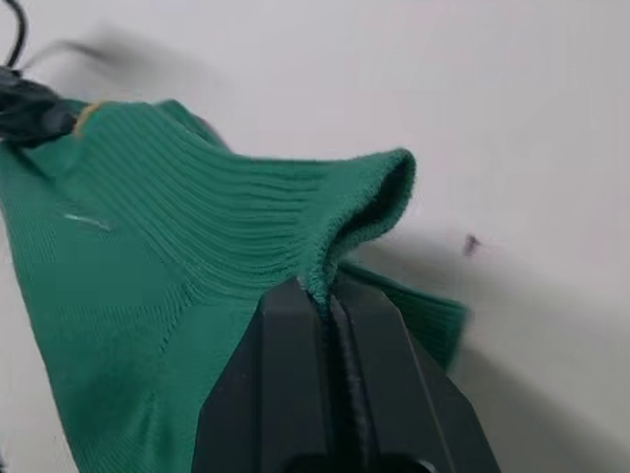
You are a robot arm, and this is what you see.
Please tell me the depth of the surface at (320, 367) as seen from the camera.
About 6.6 centimeters

Compute the depth of the surface at (14, 189) in camera coordinates.
About 23.4 centimeters

What's the distance to the surface at (96, 76) from the camera position?
About 29.8 centimeters

Find the depth of the surface at (92, 178).
About 20.4 centimeters

How far does the camera sit from the surface at (483, 240)?
About 14.9 centimeters

